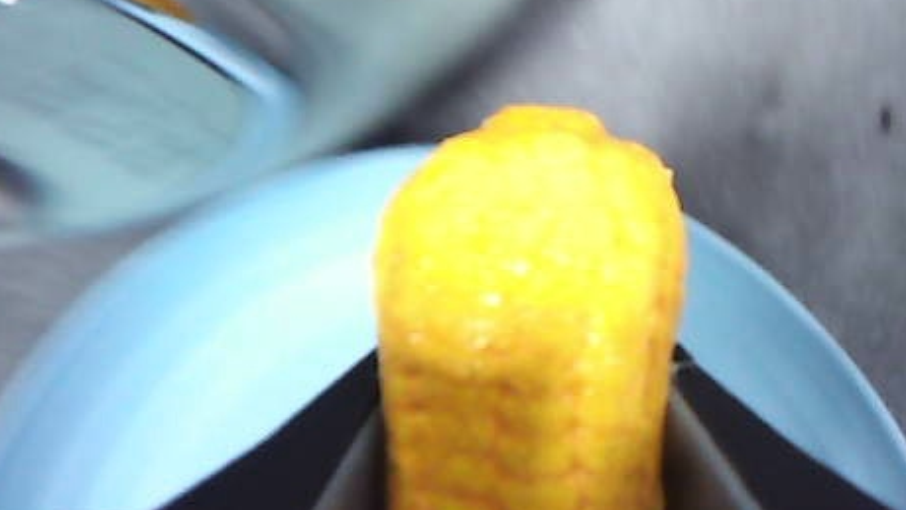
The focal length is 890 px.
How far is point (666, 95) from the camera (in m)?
0.202
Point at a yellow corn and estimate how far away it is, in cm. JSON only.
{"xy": [530, 260], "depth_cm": 9.2}
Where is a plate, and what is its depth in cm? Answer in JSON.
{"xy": [223, 327], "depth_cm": 20.2}
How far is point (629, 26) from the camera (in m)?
0.209
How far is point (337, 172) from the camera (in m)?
0.189
